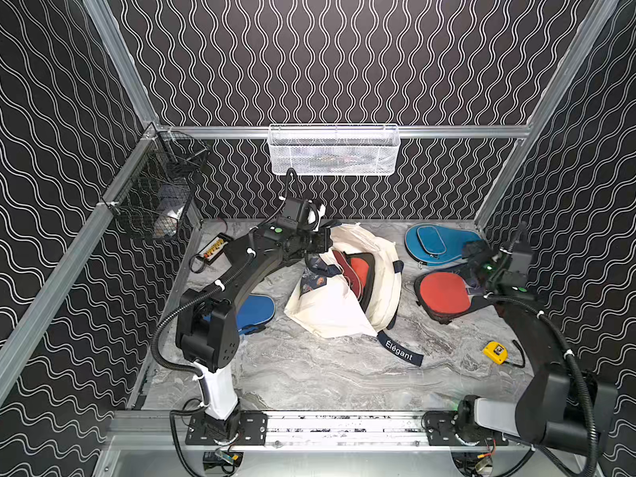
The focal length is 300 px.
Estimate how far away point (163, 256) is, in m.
1.023
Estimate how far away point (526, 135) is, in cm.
94.1
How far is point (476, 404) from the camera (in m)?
0.654
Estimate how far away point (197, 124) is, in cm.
95.6
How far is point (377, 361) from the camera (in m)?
0.874
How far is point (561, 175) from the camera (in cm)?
83.8
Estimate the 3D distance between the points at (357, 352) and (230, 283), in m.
0.519
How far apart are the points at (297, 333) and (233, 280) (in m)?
0.456
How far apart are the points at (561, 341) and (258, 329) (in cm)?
74.4
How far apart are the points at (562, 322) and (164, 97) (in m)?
1.315
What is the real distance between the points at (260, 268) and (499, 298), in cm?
49.8
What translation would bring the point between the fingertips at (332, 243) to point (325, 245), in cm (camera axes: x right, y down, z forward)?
-2.1, 0.7, -11.0
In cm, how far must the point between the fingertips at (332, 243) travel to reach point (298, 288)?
19.3
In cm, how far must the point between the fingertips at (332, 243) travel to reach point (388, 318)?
26.7
